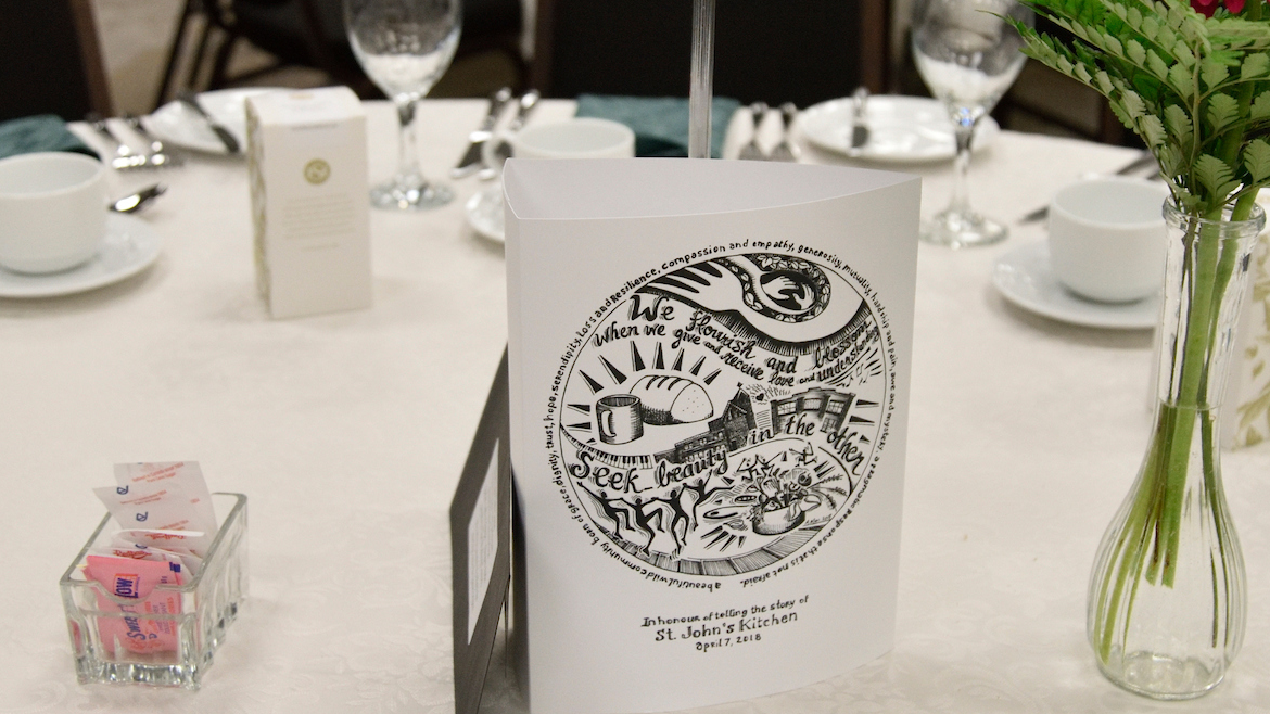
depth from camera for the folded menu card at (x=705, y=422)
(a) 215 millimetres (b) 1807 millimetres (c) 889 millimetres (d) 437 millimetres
c
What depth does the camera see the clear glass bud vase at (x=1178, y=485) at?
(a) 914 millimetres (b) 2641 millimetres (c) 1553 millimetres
a
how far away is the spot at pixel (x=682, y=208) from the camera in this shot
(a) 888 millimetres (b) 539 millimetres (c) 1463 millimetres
a
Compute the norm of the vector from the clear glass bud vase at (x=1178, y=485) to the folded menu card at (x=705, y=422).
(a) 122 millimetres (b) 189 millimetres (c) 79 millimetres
b
